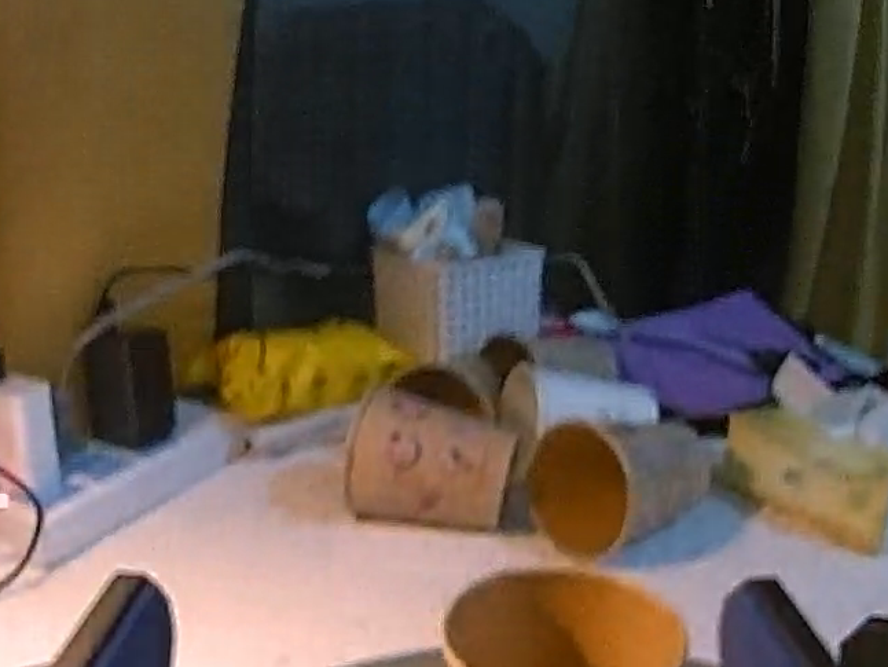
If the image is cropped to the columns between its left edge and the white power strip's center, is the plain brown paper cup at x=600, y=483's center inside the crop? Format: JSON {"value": "no"}
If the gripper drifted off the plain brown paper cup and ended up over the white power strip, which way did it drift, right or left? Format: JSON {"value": "left"}
